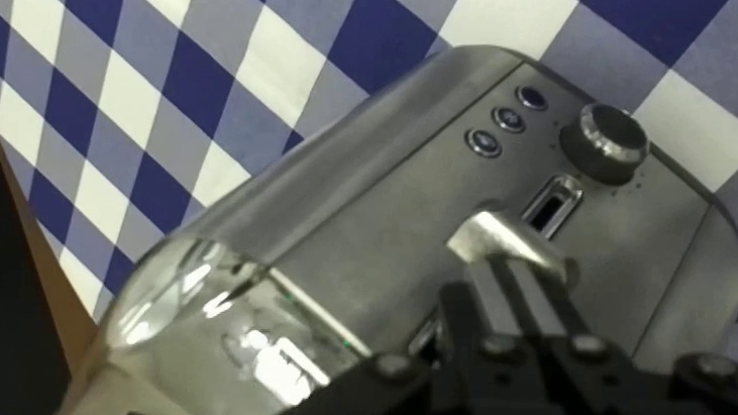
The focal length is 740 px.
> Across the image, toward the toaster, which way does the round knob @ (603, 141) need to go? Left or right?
left
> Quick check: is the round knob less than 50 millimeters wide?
yes
